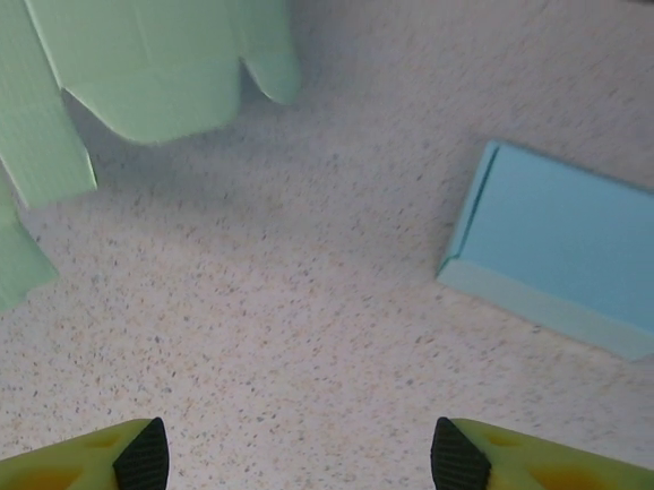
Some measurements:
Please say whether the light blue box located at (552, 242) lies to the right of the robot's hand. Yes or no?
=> Yes
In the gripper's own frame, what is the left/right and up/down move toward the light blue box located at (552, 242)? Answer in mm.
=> 175 millimetres to the right, 40 millimetres down
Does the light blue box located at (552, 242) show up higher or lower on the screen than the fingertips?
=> Higher
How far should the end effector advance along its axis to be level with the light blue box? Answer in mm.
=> Roughly 213 millimetres
